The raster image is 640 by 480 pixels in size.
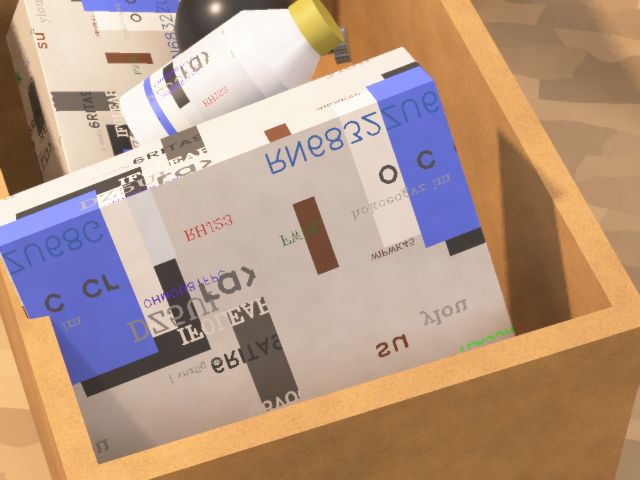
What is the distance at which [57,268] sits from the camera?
2.569ft

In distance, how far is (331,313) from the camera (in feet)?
2.674

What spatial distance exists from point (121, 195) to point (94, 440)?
11.5cm

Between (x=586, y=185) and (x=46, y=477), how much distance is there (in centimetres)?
35.3

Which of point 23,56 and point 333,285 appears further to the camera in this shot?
point 23,56

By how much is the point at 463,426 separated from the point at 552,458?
75 mm

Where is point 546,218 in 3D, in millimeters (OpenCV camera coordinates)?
(105, -10, 844)

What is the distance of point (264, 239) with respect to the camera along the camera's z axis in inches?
31.36

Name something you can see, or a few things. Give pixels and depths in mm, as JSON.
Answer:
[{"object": "bottle", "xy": [232, 69], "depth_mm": 892}]

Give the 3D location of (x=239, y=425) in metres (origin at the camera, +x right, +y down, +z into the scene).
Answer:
(-0.034, 0.077, 0.756)

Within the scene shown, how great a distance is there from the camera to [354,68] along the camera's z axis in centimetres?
83.3

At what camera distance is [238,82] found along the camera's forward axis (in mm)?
892

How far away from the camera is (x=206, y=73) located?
0.896 m

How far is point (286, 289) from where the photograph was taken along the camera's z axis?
807mm

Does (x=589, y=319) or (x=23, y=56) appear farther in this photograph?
(x=23, y=56)

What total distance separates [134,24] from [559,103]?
0.266 meters

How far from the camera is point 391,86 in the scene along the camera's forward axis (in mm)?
795

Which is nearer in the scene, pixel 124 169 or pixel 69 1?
pixel 124 169
